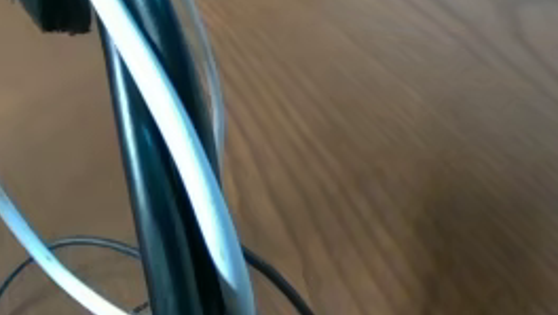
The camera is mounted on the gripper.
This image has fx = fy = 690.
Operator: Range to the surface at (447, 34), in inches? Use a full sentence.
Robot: The camera is separated from the surface at (447, 34) by 19.6 inches.
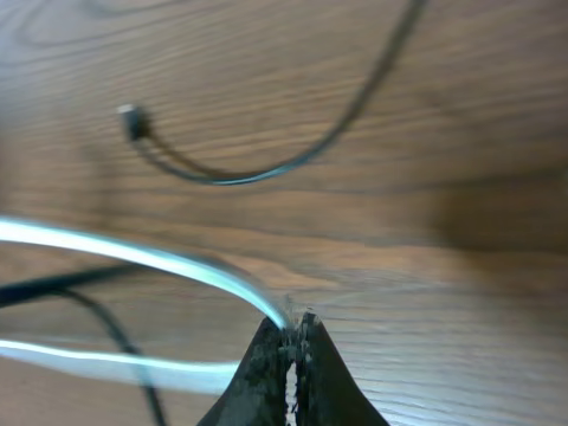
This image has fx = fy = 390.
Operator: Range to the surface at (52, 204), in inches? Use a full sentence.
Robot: The camera is separated from the surface at (52, 204) by 12.4 inches.
